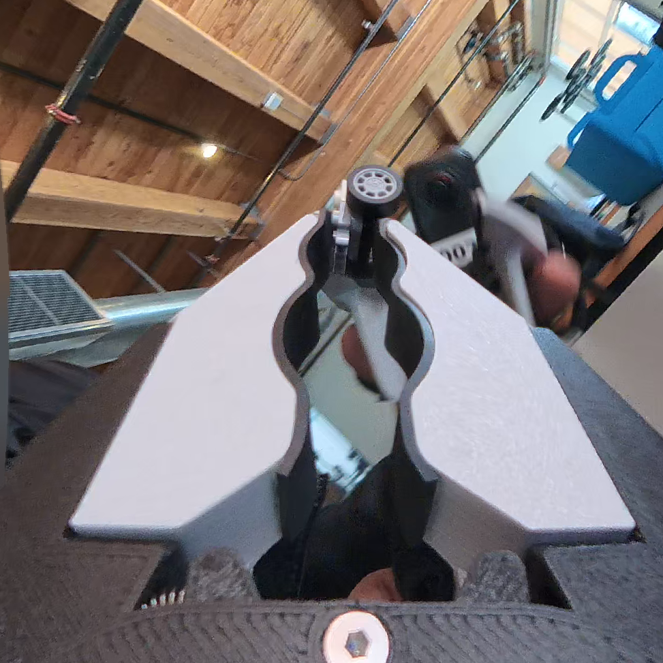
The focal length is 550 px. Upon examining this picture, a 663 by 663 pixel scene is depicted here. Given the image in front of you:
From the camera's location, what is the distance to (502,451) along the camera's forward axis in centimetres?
7.5

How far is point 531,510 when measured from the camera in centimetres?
6.9

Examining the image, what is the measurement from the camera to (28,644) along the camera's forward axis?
0.194ft

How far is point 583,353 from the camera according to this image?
685 millimetres

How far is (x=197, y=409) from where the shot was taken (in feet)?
0.268

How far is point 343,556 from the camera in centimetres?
37.9

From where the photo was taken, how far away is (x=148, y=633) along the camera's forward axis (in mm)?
56

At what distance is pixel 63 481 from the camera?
73mm

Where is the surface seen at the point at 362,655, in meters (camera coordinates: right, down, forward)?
(0.003, 0.031, 0.057)

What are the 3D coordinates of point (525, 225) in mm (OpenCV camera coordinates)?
(68, -38, 184)

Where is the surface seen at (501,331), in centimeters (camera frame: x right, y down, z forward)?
(3.0, -0.1, 9.4)

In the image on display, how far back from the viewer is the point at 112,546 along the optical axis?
0.219 ft
